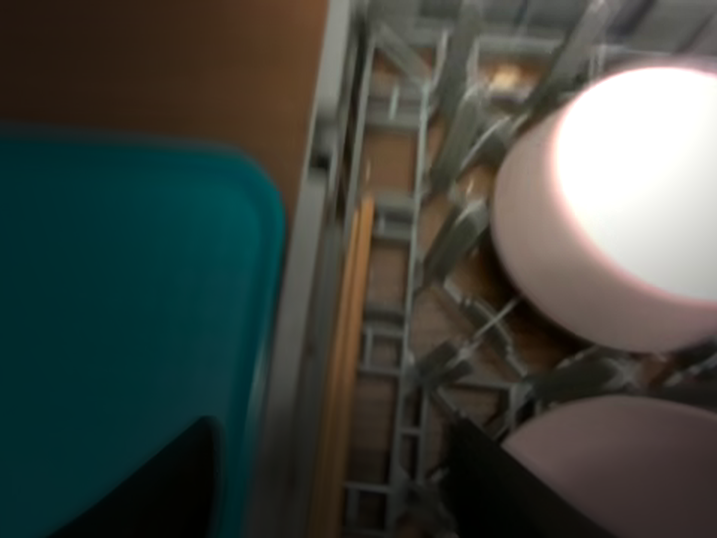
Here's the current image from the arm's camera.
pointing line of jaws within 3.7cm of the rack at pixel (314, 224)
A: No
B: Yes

B

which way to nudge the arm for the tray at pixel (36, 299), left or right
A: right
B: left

B

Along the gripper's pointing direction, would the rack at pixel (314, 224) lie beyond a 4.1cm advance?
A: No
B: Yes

B

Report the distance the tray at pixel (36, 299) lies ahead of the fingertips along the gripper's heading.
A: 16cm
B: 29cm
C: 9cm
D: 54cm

A

